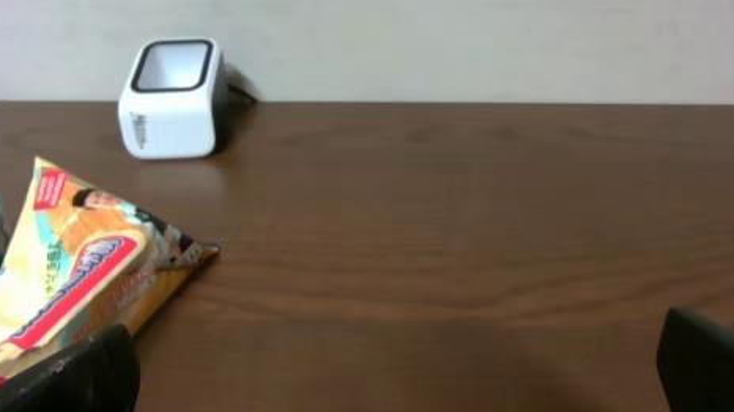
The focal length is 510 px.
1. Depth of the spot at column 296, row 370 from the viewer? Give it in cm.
29.7
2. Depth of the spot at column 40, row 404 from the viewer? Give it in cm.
7.3
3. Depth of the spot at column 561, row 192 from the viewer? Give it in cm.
43.7
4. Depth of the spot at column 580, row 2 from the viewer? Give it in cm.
52.5
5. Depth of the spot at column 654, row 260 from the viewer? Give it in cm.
36.1
